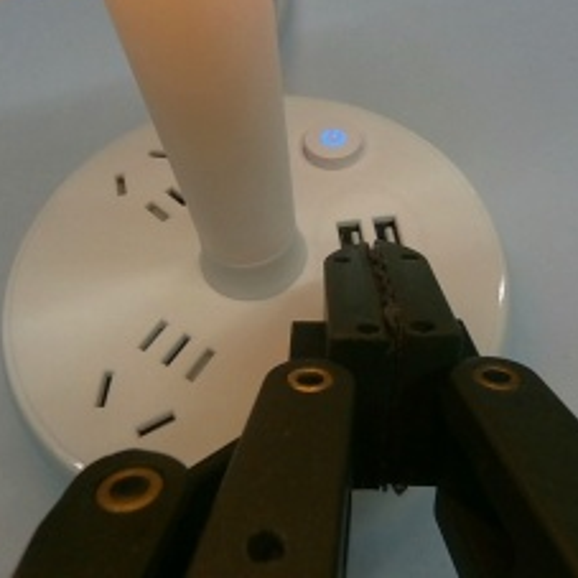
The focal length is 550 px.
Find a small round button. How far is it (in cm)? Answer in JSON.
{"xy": [332, 138], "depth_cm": 14.4}
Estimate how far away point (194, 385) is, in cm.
11.1
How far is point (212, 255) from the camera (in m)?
0.115
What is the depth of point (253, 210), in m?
0.102
